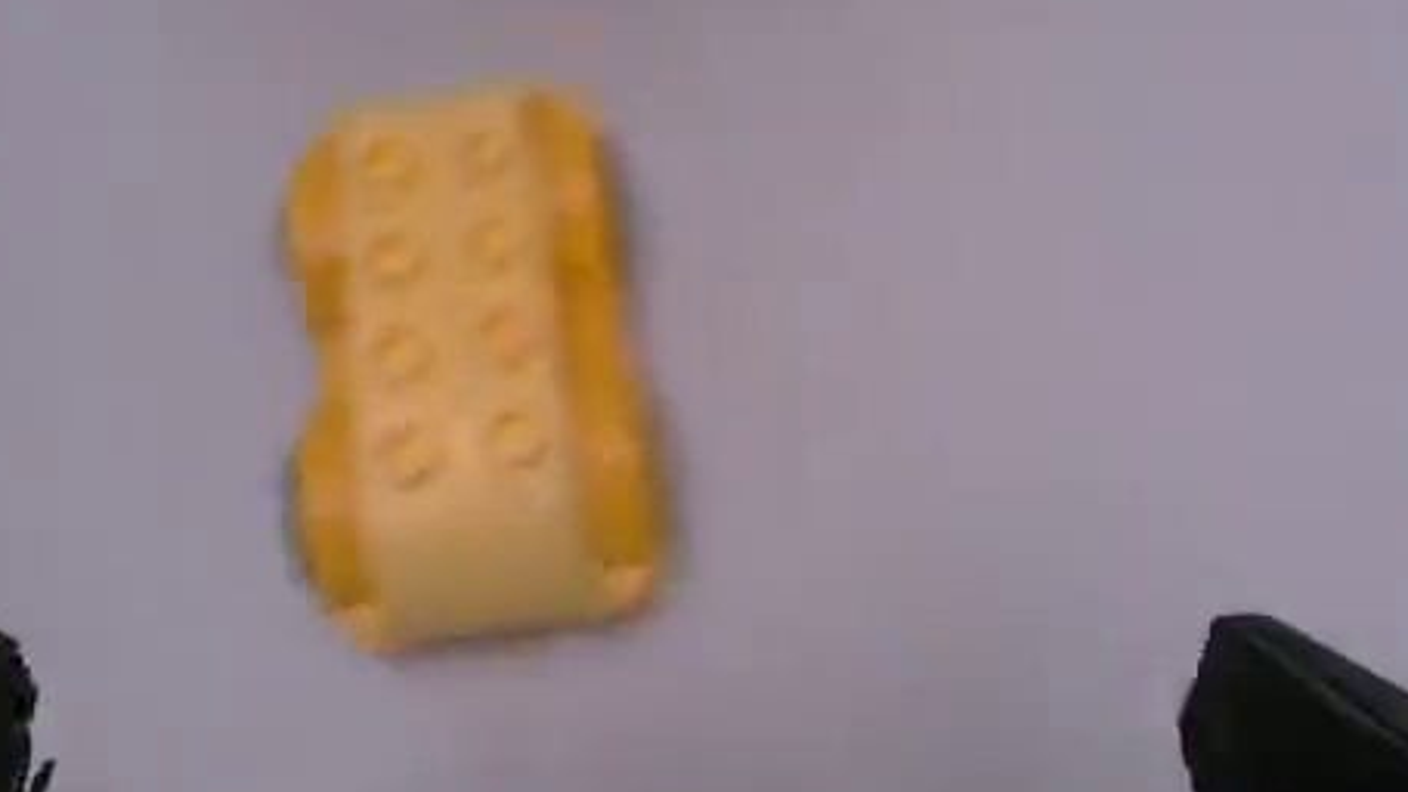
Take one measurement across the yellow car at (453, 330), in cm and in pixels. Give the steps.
Real span ≈ 8.7 cm
Endpoints: (421, 101), (497, 640)
Apparent span = √((497 - 421)² + (640 - 101)²) = 544 px
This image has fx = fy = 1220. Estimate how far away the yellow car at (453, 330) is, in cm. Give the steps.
Distance from the camera = focal length · real span / apparent span = 1220 · 8.7 / 544 = 19.5 cm
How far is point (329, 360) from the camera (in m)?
0.190
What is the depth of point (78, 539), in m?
0.214
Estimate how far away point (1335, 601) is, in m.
0.193
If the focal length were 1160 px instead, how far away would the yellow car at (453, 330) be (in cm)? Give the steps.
Distance from the camera = focal length · real span / apparent span = 1160 · 8.7 / 544 = 18.6 cm
